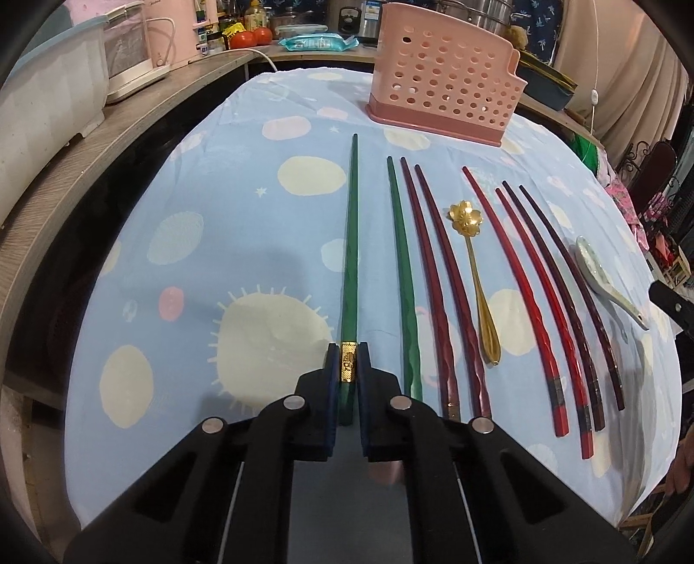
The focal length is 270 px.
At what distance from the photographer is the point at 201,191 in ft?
0.584

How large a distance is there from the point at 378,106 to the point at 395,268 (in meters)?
0.210

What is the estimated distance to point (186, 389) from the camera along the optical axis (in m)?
0.107

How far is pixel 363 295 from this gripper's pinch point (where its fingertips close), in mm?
32

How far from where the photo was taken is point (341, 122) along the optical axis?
245 mm

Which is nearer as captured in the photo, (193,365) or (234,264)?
(193,365)

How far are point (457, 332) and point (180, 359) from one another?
150 mm

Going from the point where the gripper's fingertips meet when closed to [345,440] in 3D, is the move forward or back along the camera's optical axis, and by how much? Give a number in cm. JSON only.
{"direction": "back", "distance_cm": 2.5}

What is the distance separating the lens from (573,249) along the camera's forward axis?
0.188m

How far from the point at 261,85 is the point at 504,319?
437 millimetres

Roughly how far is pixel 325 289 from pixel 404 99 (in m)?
0.235

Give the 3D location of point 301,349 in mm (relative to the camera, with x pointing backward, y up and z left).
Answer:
(-125, -33, 23)

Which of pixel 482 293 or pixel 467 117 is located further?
pixel 467 117

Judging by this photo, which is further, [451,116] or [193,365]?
[451,116]

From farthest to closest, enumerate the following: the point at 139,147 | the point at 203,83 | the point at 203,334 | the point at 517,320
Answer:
the point at 203,83 > the point at 139,147 > the point at 517,320 > the point at 203,334

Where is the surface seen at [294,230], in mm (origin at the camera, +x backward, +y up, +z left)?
(-164, 32, 33)

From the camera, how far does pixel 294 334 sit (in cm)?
12.9

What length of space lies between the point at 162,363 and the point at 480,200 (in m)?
0.257

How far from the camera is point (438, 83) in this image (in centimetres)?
21.6

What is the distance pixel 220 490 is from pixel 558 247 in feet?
0.911

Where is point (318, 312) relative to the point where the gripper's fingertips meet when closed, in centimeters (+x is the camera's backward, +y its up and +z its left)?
(-0.6, 1.9, 1.5)

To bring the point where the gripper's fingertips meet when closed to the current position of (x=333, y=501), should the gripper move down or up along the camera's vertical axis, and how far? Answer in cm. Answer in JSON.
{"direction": "down", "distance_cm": 6.3}

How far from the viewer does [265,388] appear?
0.113 metres

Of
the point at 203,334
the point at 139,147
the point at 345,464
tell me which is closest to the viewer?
the point at 345,464

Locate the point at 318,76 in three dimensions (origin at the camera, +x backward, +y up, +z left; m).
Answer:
(-0.356, 0.351, 0.050)

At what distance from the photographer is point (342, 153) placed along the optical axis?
0.214 m

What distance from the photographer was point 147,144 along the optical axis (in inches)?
8.78
